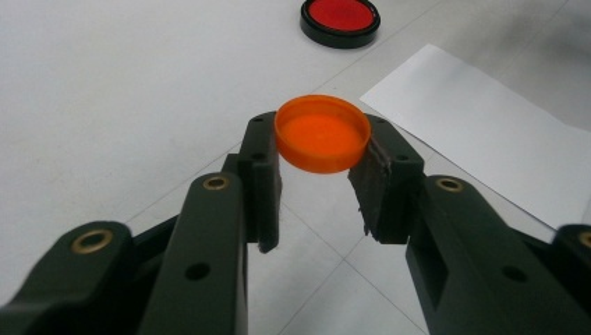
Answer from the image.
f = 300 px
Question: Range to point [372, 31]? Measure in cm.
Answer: I'd estimate 25.0 centimetres.

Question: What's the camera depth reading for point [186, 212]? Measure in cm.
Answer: 6.4 centimetres or so.

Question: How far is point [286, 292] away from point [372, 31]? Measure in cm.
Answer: I'd say 21.4 centimetres.

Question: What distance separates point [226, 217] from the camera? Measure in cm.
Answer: Point [226, 217] sits about 6.3 centimetres away.

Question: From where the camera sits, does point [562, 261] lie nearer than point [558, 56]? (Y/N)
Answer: Y

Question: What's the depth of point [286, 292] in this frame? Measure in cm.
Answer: About 14.3 centimetres from the camera.

